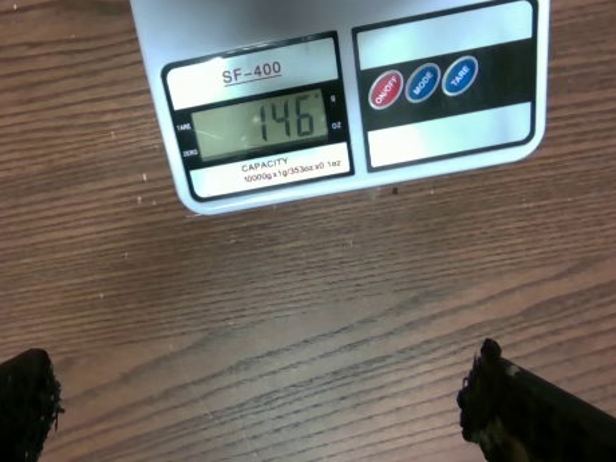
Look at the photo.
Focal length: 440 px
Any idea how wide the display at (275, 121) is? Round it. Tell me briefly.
0.02 m or so.

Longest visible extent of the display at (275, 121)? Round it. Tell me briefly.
close to 0.05 m

